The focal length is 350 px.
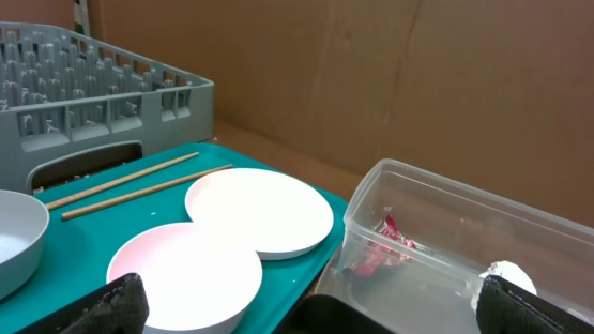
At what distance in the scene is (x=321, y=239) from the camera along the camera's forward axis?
0.40 metres

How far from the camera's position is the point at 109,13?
0.84 metres

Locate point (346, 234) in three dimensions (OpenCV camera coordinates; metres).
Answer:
(0.043, 0.059, 0.300)

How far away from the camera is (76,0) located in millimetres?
933

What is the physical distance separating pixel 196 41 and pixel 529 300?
0.78m

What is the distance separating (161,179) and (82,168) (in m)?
0.10

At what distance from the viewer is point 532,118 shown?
49.5 cm

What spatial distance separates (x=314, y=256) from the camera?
15.75 inches

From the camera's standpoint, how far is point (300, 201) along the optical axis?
1.598 ft

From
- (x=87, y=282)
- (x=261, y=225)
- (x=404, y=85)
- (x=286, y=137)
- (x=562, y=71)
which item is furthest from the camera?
(x=286, y=137)

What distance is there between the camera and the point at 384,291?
29.9 centimetres

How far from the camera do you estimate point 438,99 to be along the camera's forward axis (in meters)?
0.55

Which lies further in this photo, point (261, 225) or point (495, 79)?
point (495, 79)

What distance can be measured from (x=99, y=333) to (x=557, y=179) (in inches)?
24.04

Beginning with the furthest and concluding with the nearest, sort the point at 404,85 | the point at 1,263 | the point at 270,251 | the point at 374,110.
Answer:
the point at 374,110 → the point at 404,85 → the point at 270,251 → the point at 1,263

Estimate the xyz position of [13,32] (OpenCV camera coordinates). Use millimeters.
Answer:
(-599, -285, 751)

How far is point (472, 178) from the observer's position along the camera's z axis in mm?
562

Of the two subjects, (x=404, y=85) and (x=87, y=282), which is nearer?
(x=87, y=282)

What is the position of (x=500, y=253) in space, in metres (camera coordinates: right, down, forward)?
(0.252, 0.107, 0.418)

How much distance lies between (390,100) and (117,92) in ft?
1.71

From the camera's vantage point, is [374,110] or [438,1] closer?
[438,1]

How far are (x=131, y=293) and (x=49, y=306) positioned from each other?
0.864 feet

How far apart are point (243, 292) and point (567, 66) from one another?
20.01 inches
